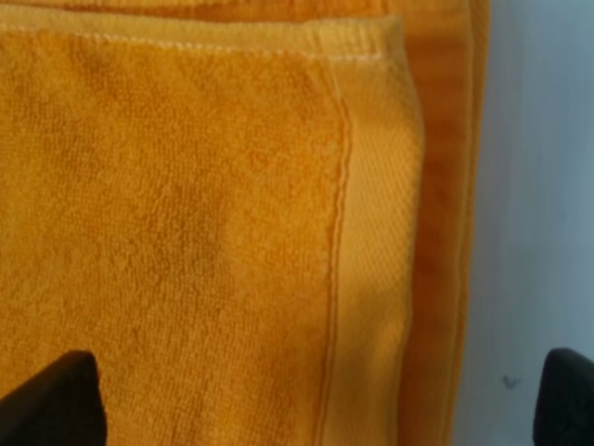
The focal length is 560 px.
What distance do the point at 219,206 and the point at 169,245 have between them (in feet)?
0.06

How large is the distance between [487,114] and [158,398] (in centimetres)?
11.3

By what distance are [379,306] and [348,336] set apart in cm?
1.2

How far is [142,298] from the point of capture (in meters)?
0.16

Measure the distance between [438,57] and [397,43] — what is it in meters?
0.02

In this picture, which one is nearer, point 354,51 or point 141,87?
point 354,51

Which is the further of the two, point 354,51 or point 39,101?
point 39,101

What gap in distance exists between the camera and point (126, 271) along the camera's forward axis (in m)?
0.16

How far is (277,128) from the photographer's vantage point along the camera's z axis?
13.1 cm

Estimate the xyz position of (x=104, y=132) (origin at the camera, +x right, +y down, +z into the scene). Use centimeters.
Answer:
(-5.2, -2.5, 15.3)

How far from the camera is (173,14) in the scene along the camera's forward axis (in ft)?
0.47

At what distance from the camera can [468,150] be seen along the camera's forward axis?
12.6cm

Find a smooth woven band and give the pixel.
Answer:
[371, 233]

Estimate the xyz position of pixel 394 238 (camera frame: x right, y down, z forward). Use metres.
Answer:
(0.020, 0.003, 0.117)

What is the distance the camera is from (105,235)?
156mm

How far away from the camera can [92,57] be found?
0.474 feet

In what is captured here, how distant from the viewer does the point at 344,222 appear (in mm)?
124
